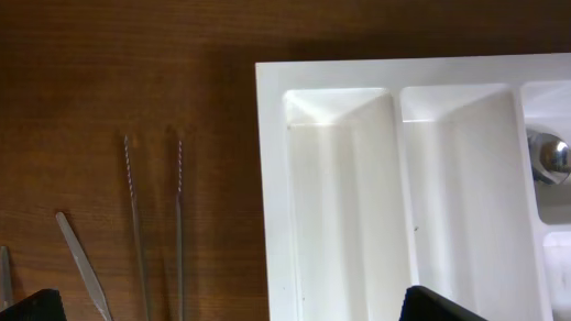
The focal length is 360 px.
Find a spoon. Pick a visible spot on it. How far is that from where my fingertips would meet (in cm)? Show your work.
Where the fingertips would meet: at (232, 307), depth ≈ 9.5 cm
Spoon: at (556, 159), depth ≈ 26.3 cm
Ahead = object depth - fingertip depth = 26.3 - 9.5 = 16.8 cm
Right of the fingertips ≈ 24.0 cm
Down from the fingertips ≈ -5.0 cm
Distance = √(ahead² + right² + down²) = √(16.8² + 24.0² + (-5.0)²) = 29.7 cm
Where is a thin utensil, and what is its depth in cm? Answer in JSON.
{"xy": [132, 191], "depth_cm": 27.2}
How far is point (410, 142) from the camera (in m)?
0.282
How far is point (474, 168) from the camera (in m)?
0.267
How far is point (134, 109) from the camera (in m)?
0.281
